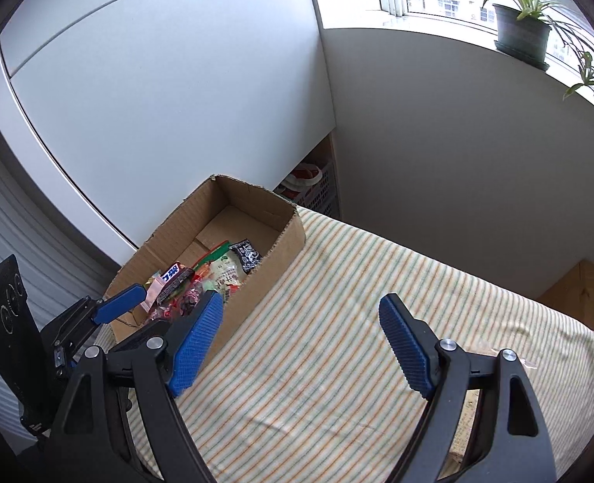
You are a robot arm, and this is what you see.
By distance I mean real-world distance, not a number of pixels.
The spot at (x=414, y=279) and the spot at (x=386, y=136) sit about 19.7in from each other.
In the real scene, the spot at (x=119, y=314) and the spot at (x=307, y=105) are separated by 22.9in, point to point.
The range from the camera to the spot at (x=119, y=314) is 6.4in.
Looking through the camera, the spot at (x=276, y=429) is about 7.2in away.
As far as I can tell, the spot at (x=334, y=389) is 7.9in from the camera.
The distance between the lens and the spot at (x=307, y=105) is 21.0in.
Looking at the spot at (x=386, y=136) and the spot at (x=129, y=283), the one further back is the spot at (x=386, y=136).
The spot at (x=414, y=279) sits 9.5in from the camera.
